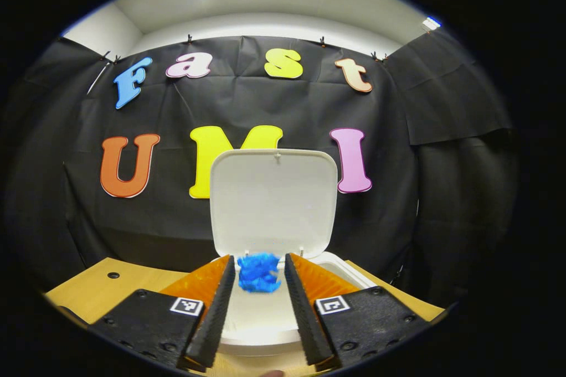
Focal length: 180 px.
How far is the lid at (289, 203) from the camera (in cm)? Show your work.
True span ~ 19.4 cm
Edge pixels: (210, 202), (336, 204)
Span in pixels = sqrt((336 - 210)**2 + (204 - 202)**2) = 126 px
Depth = focal length * true span / span in pixels = 180 * 19.4 / 126 = 27.7 cm
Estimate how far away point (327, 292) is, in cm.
7.4
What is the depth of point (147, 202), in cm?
57.4
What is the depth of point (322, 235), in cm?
26.7
